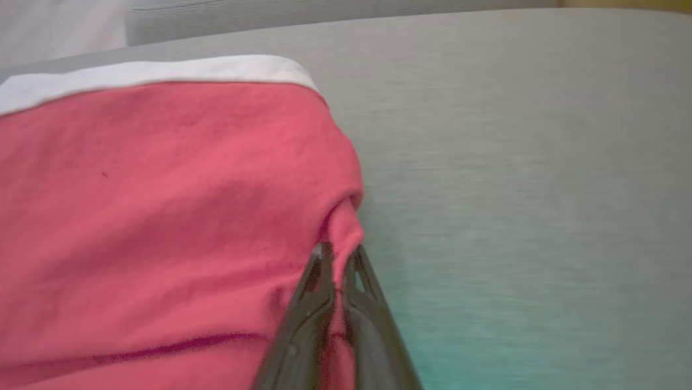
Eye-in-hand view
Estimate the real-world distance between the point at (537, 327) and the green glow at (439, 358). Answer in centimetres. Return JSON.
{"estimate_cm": 3.7}
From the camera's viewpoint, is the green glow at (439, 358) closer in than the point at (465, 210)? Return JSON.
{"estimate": true}
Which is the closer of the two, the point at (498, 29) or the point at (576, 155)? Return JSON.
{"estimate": "point at (576, 155)"}
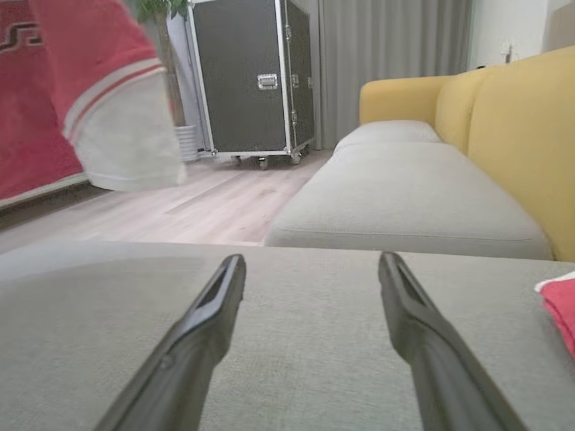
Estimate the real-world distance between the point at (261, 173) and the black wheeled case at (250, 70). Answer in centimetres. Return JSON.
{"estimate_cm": 80.5}
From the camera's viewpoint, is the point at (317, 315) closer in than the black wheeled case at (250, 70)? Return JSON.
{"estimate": true}
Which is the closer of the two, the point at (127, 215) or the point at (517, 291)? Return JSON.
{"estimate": "point at (517, 291)"}
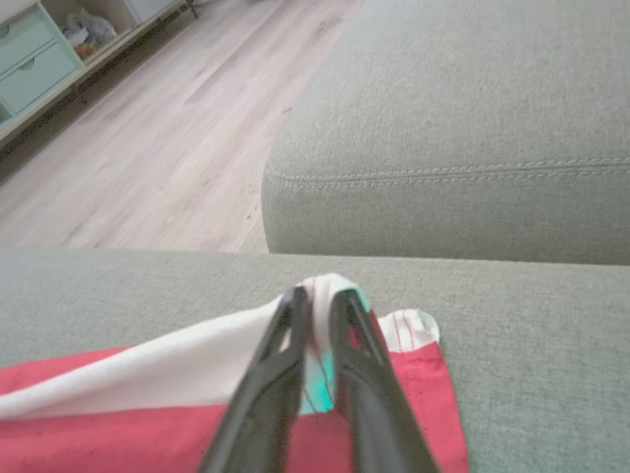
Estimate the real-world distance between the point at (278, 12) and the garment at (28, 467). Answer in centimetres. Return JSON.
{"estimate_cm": 236.0}
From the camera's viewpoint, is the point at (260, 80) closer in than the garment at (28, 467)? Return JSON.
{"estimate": false}
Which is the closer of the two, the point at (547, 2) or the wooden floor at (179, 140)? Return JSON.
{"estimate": "point at (547, 2)"}
